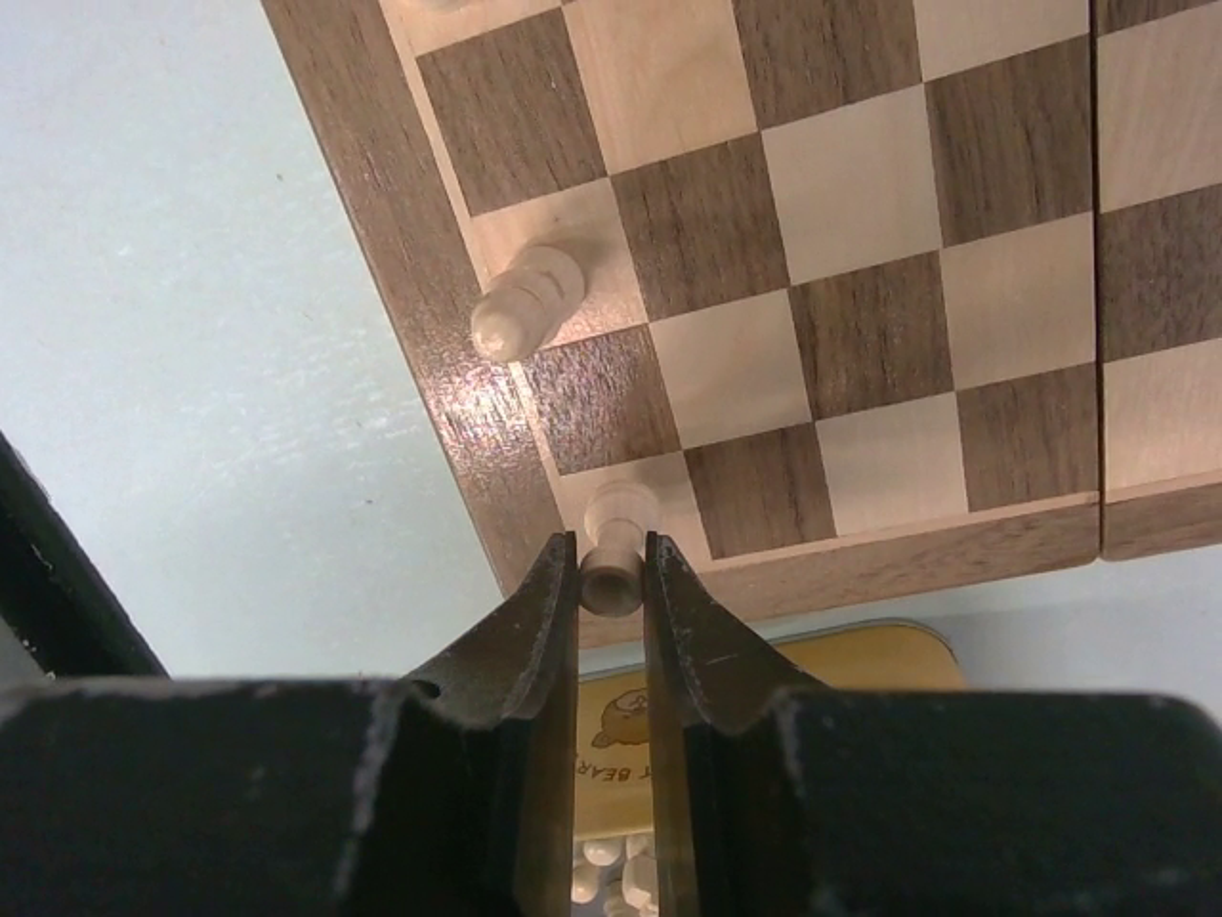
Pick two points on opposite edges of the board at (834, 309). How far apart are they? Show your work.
True size ~ 14.6 cm
Opposite edges: (388, 309), (1093, 309)
Apparent size = 1093 - 388 = 705 px
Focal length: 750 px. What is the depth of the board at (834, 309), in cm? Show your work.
Distance = focal length * true size / apparent size = 750 * 14.6 / 705 = 15.5 cm
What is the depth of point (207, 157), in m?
0.177
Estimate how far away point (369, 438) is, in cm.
20.6
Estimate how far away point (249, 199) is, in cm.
18.0
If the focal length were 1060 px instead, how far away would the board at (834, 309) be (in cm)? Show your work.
Distance = focal length * true size / apparent size = 1060 * 14.6 / 705 = 22.0 cm
